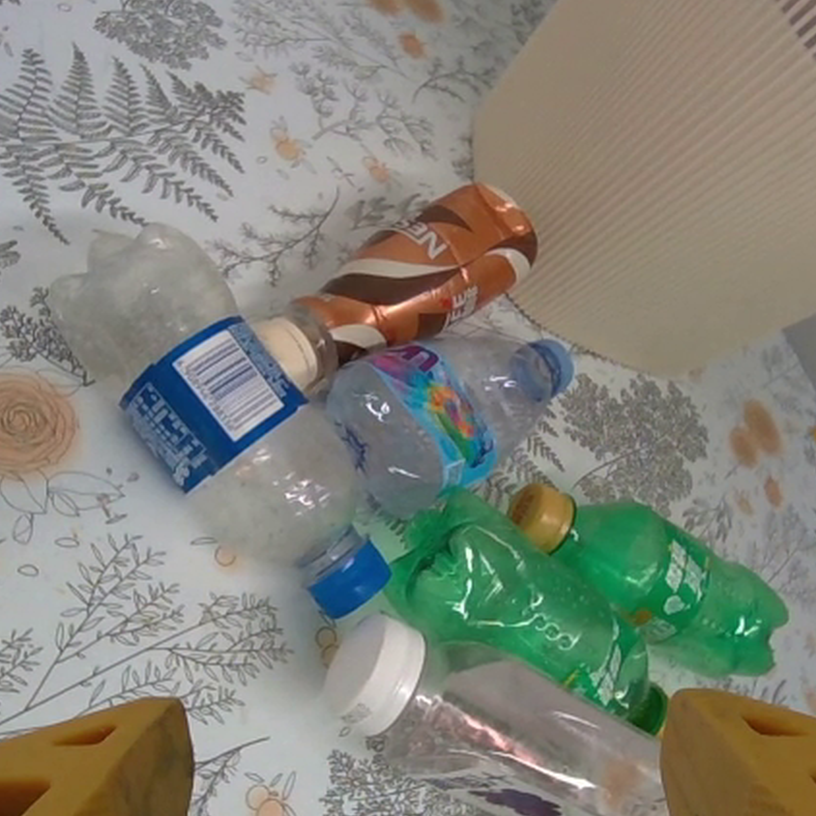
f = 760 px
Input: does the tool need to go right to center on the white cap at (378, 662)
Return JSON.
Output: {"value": false}
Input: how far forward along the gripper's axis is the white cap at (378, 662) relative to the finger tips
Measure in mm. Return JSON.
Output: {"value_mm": 129}
